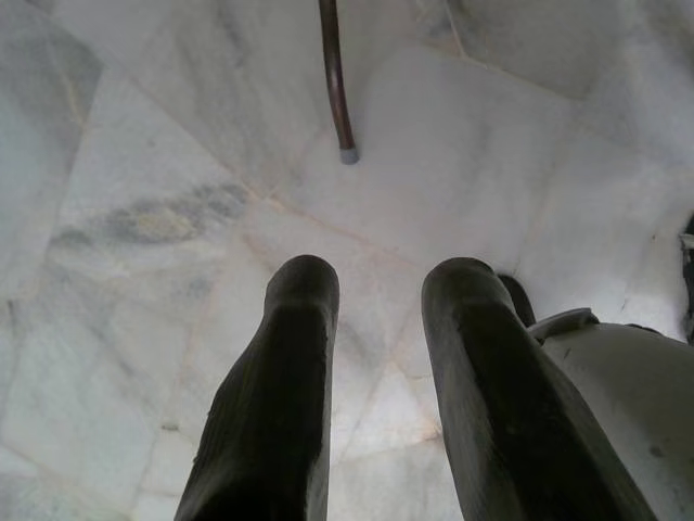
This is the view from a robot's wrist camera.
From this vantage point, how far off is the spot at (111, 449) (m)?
The camera is 0.722 m from the spot at (111, 449).

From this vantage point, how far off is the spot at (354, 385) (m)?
The camera is 0.636 m from the spot at (354, 385).

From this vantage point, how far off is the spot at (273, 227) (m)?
The camera is 0.639 m from the spot at (273, 227).

